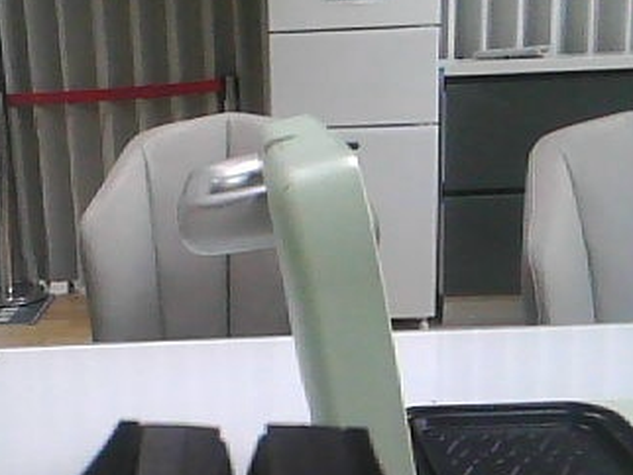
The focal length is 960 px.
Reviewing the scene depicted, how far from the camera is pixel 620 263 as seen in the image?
1.437 metres

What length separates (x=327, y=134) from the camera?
0.376 metres

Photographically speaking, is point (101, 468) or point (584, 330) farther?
point (584, 330)

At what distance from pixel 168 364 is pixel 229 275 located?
802mm

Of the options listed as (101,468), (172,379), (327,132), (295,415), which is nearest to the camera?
(101,468)

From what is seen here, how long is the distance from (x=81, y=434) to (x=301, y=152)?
0.443 meters

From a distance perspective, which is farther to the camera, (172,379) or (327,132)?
(172,379)

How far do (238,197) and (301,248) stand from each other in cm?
5.8

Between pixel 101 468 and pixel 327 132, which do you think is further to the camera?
pixel 327 132

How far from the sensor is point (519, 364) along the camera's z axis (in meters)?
0.854

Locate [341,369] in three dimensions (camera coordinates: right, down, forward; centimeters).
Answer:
(0.8, 4.5, 32.4)

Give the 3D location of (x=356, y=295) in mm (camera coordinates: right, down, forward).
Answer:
(13, 19, 321)

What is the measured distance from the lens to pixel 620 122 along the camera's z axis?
1.474m

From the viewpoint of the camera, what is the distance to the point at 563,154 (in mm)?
1419

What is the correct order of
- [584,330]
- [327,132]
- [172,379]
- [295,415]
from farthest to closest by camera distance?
1. [584,330]
2. [172,379]
3. [295,415]
4. [327,132]

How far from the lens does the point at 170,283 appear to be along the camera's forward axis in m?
1.643

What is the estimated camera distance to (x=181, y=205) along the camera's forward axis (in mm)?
387

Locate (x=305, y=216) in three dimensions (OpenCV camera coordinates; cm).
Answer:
(-0.4, -0.7, 32.4)

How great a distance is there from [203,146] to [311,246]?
1.361m

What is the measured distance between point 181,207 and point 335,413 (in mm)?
110

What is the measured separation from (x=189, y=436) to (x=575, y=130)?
1.403m

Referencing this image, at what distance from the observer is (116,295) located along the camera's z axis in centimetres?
156.7

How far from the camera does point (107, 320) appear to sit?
155.9 cm
